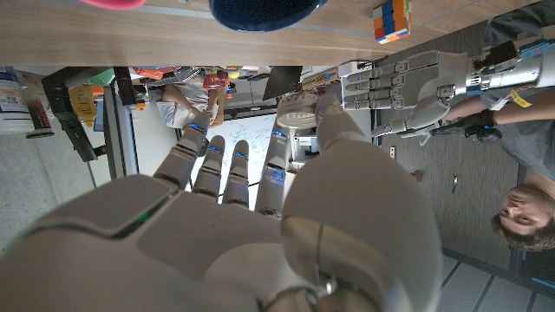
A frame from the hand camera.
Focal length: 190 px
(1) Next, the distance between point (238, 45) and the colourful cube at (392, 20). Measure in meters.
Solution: Roughly 0.327 m.
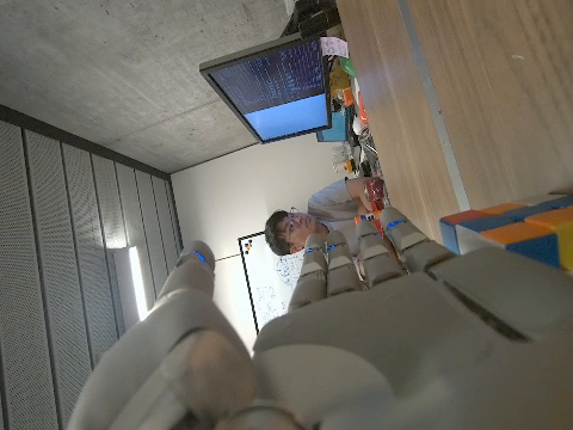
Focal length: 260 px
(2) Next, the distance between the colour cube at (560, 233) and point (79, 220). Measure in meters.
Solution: Roughly 1.968 m.
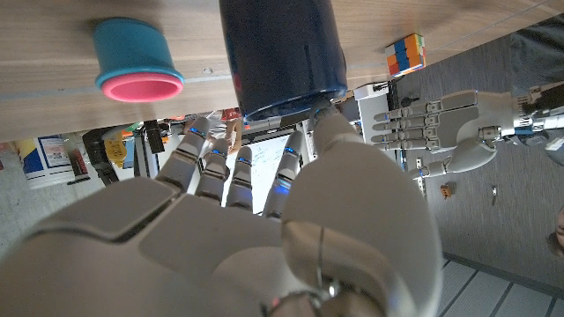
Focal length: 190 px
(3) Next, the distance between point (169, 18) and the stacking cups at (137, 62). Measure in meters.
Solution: Roughly 0.052 m.
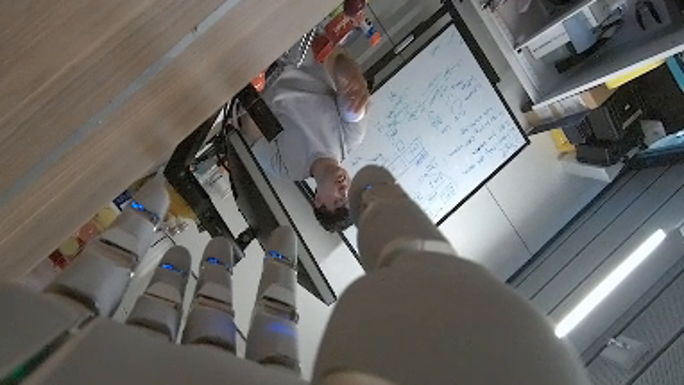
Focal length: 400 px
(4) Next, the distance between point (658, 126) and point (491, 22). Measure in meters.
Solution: Roughly 1.100 m.
